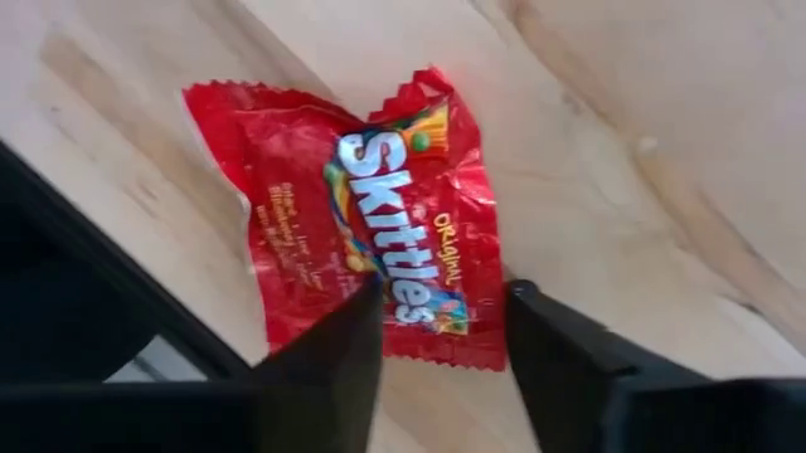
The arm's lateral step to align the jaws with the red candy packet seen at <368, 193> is 2.0 centimetres to the left.
